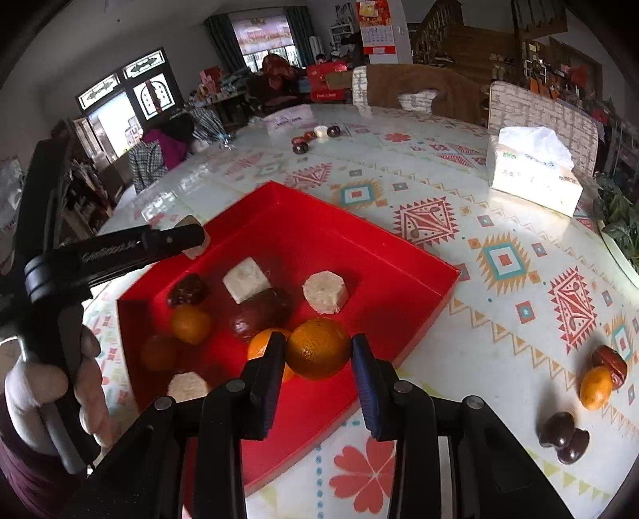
the white cube at (247, 280) to point (230, 187) straight line = 26.3 centimeters
camera-to-white cube at (247, 280) distance = 18.0 centimeters
point (232, 239) distance from lens = 27.1 centimeters
foreground pick, the red tray at (360, 240) vs point (389, 339) = Point (389, 339)
lens-to-point (241, 192) distance = 35.1 centimeters
range to point (255, 430) = 6.6 centimeters
point (230, 187) depth (from camera) = 37.5 centimeters
